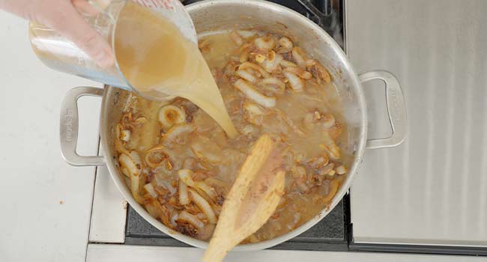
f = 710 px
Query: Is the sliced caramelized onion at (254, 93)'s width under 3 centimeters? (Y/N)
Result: Y
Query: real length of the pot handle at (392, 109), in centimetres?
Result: 8.9
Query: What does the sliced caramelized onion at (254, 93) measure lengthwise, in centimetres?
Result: 5.9
